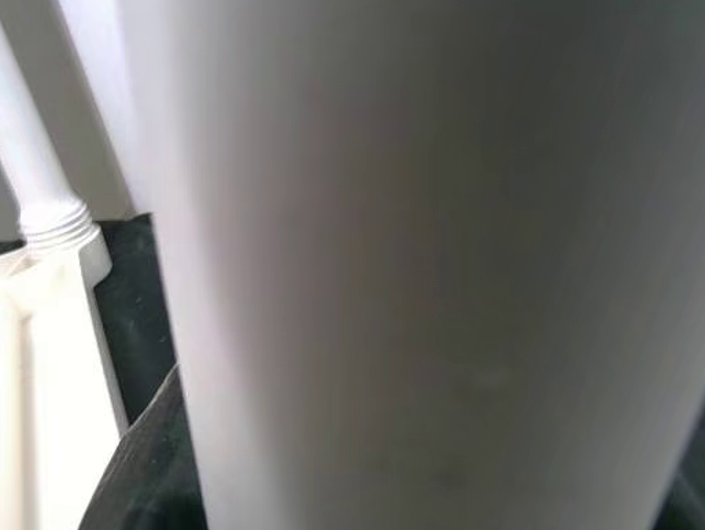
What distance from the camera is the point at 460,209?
46 mm

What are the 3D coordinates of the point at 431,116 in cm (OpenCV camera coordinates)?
(0.6, -1.2, 4.4)

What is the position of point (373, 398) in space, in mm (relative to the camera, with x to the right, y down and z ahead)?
(2, 13, 53)

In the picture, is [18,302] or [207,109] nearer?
[207,109]

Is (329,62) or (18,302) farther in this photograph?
(18,302)

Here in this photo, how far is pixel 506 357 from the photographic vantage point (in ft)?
0.169

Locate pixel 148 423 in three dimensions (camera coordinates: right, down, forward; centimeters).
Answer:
(-2.5, 2.0, 6.7)

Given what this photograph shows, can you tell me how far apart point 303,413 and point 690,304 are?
0.128 feet

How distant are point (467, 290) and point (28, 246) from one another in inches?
19.84

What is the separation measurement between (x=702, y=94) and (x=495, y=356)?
0.027 m

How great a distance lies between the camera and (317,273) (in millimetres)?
48

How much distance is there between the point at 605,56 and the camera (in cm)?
4.3

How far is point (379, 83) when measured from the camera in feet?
0.139

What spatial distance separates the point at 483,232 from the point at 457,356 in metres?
0.012

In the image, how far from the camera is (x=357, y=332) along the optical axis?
5.0 centimetres

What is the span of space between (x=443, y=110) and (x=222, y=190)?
1.9 cm

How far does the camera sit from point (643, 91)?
44mm

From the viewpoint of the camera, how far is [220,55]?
0.132ft

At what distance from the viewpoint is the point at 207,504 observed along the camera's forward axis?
62mm

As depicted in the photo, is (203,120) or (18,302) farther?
(18,302)
